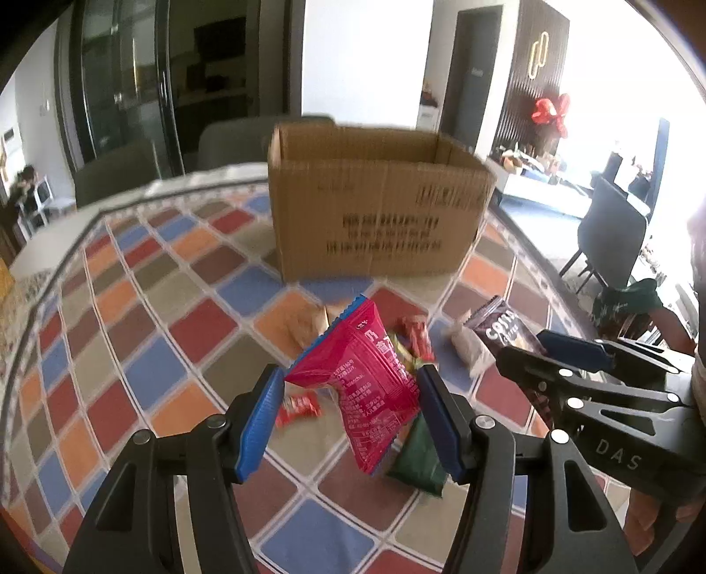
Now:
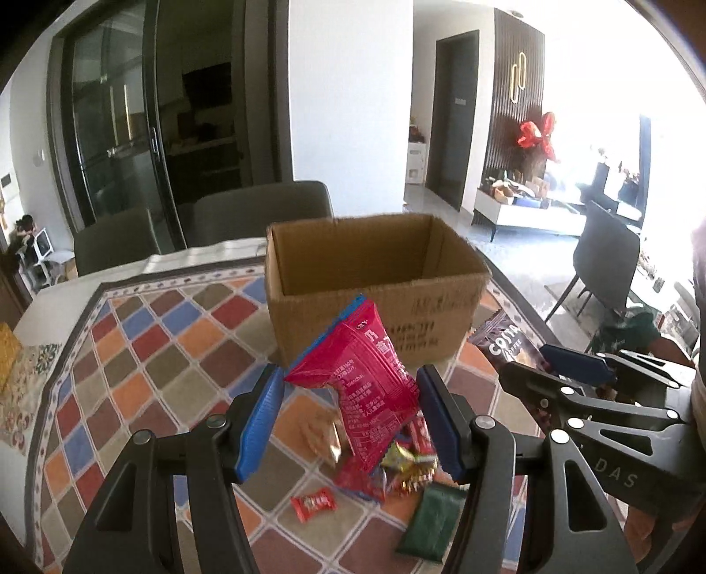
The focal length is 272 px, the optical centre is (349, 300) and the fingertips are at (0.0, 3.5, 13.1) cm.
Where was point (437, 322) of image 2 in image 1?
[441, 220]
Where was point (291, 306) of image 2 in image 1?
[292, 172]
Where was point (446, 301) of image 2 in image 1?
[452, 196]
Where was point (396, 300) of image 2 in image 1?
[400, 184]
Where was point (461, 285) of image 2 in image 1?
[467, 181]
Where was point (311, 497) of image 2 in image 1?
[292, 398]
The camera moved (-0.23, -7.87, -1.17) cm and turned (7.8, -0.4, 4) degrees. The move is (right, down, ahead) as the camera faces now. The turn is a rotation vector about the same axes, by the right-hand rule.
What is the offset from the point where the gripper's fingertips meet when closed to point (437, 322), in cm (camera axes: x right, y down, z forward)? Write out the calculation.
Same point in image 1: (441, 220)
Lens distortion: too large to triangulate
Depth ~ 29.1 cm
Right of the camera ~ 9.7 cm
Down from the camera ~ 2.5 cm
Offset = (right, down, depth) - fingertips = (9.7, 2.5, 29.1) - (0.0, 3.5, 13.1) = (9.7, -1.0, 16.0) cm
If I closed now, would that point be between the fingertips? no
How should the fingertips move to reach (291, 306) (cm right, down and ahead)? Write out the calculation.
Same point in image 1: (292, 172)
Lens distortion: too large to triangulate
Depth ~ 23.2 cm
Right of the camera ~ -5.1 cm
Down from the camera ~ 0.5 cm
Offset = (right, down, depth) - fingertips = (-5.1, 0.5, 23.2) - (0.0, 3.5, 13.1) = (-5.1, -3.0, 10.1) cm
If I closed now, would that point be between the fingertips? no
